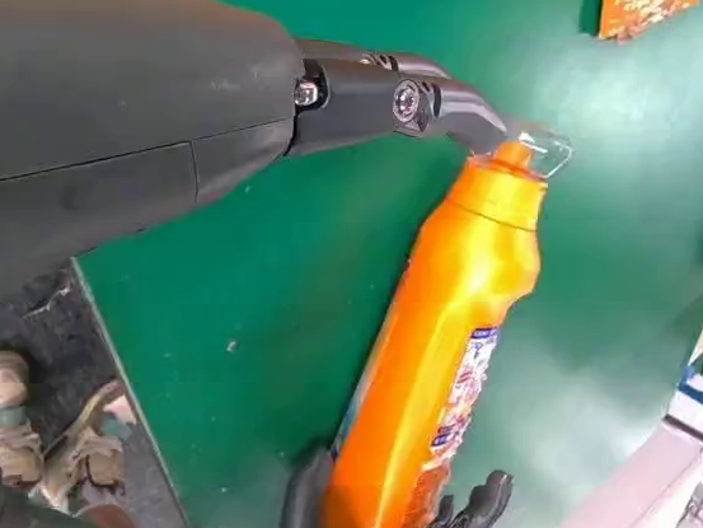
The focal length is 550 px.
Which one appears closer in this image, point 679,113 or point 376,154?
point 376,154

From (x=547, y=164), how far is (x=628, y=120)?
167 mm

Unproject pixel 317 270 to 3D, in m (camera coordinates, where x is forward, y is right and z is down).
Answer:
(0.302, -0.019, 0.004)

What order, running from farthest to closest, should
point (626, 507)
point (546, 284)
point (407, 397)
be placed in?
point (626, 507), point (546, 284), point (407, 397)

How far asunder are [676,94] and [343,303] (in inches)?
13.39

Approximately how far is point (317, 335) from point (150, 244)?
120 mm

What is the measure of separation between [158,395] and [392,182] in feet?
0.548

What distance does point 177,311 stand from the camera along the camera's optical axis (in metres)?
0.261

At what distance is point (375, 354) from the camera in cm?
34.0

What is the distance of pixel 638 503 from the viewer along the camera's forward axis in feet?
4.431

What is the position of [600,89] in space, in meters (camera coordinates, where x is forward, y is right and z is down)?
(0.381, 0.176, -0.123)

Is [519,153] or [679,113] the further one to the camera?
[679,113]

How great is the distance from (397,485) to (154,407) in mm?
150

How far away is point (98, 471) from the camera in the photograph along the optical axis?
99.8cm

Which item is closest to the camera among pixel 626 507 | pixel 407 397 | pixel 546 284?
pixel 407 397

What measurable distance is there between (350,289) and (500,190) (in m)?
0.103

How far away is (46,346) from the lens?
3.282ft

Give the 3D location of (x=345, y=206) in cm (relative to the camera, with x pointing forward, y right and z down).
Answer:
(29.4, -0.3, -3.1)

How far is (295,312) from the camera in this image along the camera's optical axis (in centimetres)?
30.6

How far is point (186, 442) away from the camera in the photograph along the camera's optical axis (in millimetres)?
300

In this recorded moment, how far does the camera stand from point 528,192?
29.8cm

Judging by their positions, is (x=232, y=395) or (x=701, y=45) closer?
(x=232, y=395)

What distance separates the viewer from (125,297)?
24.2 cm
